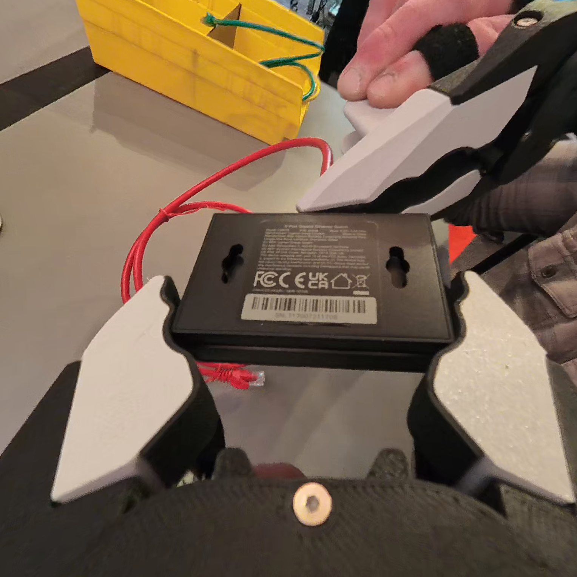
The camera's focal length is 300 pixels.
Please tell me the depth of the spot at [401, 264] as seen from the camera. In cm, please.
Approximately 10.1 cm.
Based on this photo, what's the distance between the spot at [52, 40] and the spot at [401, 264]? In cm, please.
Approximately 57.6 cm.
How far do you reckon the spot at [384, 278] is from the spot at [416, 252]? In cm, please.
Approximately 1.6 cm.
